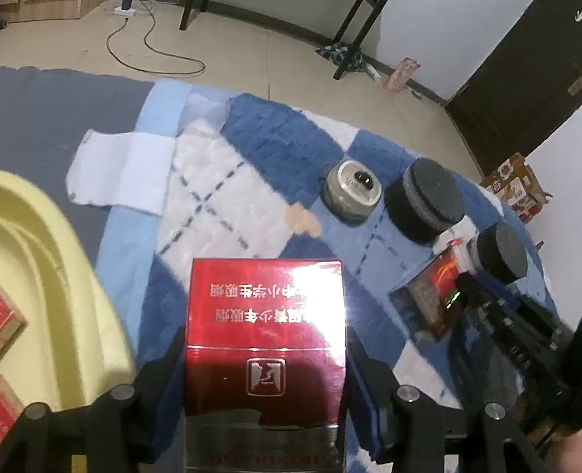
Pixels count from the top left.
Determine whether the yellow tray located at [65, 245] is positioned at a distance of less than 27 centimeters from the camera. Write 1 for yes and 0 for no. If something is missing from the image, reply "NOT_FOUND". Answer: 1
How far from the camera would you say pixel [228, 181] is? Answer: approx. 21.2 centimeters
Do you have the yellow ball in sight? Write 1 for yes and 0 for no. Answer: 0
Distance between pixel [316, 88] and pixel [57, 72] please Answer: approx. 128.3 centimeters
